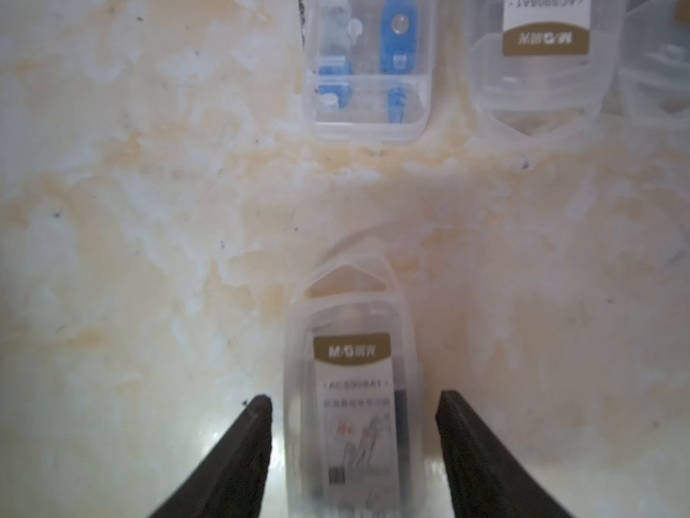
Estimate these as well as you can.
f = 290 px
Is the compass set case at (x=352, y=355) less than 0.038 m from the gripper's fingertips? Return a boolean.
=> true
